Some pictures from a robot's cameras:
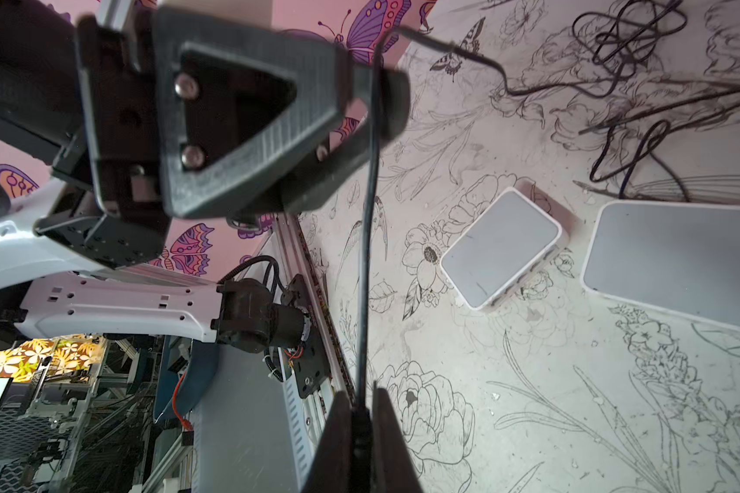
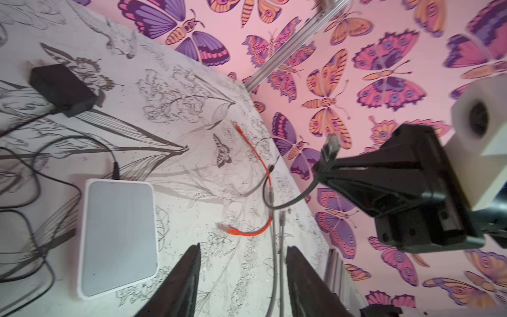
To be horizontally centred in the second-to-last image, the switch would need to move left.
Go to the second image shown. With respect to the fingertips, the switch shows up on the left side of the frame.
